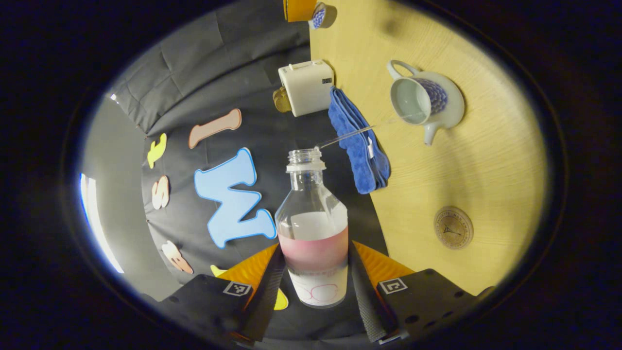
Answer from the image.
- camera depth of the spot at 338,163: 54 cm
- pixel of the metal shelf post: no metal shelf post visible
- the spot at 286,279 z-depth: 47 cm
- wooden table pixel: 437,194
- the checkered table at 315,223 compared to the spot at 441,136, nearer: checkered table not visible
